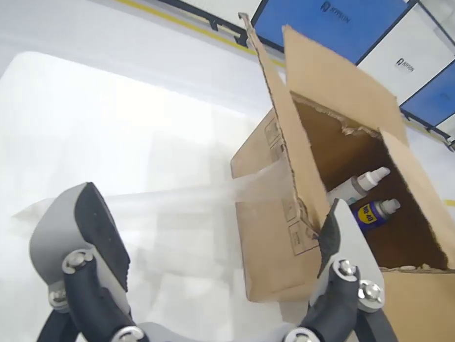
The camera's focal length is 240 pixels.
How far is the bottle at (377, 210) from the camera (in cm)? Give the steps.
Physical span ≈ 3.9 cm
Opposite edges: (373, 201), (383, 223)
Span in pixels = √((383 - 373)² + (223 - 201)²) = 24 px
Depth = focal length · physical span / span in pixels = 240 · 3.9 / 24 = 39.0 cm
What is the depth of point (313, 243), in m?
0.227
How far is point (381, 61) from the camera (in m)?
2.722
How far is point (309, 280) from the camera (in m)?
0.225
